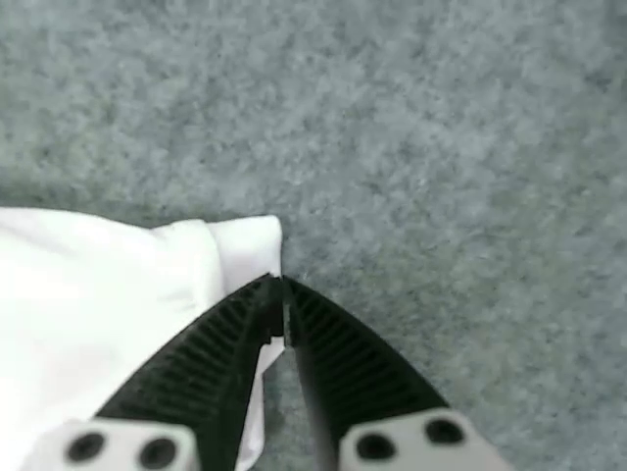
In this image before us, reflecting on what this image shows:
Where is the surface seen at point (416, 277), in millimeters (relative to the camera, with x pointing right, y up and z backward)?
(31, -13, -124)

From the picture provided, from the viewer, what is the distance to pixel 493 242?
0.123 meters

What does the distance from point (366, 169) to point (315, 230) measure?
0.021 meters

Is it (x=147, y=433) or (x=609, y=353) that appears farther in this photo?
(x=609, y=353)

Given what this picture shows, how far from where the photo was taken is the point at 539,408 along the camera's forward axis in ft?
0.466

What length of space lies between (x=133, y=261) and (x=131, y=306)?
0.040 feet

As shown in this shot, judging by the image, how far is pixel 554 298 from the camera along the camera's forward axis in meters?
0.130

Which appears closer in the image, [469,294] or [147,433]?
[147,433]

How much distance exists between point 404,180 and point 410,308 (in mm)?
38

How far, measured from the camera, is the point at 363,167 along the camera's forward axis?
0.372 feet

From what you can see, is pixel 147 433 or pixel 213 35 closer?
pixel 147 433

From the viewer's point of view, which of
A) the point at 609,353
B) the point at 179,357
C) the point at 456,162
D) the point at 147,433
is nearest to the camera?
the point at 147,433

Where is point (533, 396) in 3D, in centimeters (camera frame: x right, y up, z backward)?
(7.1, -5.3, -14.0)

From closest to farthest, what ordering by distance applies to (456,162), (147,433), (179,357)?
(147,433)
(179,357)
(456,162)

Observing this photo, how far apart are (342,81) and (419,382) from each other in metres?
0.069

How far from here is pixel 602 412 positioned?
0.145 metres

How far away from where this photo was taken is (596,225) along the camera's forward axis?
12.4 cm

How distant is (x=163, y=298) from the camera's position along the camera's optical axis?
0.381ft

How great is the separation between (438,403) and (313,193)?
5.7 centimetres

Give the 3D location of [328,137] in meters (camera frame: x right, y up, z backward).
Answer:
(0.005, 0.023, -0.110)

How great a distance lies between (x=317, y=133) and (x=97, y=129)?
5.2cm

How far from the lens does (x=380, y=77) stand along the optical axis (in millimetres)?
107

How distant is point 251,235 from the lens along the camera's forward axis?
0.116 metres
